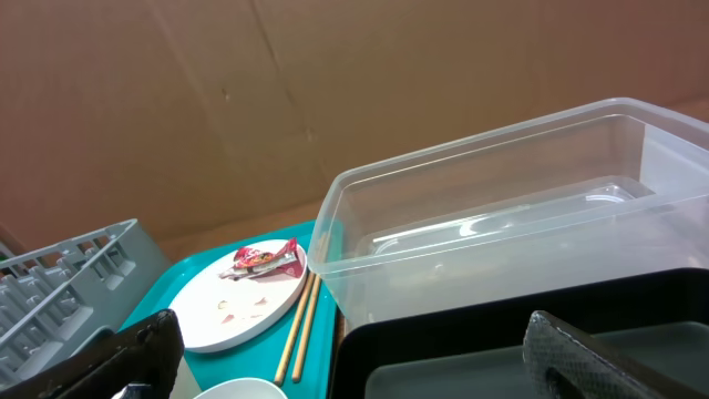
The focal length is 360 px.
[request] Let me know the depth of the large white plate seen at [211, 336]. In millimeters, please.
[reply] 404
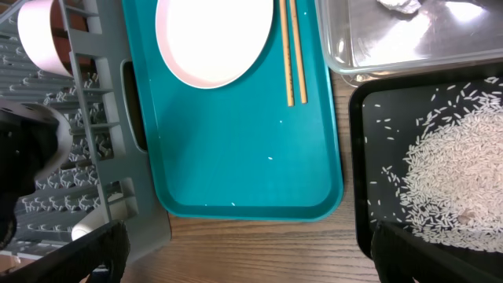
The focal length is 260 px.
[request] Let me know the depth of the black tray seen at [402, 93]. In millimeters, please.
[reply] 263
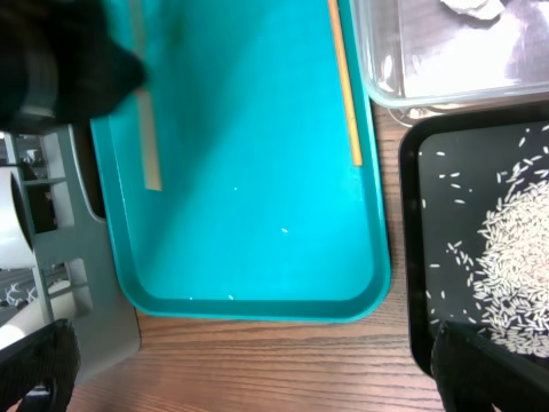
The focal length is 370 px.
[request] Let me know the depth of the black tray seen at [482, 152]. In millimeters, please.
[reply] 263
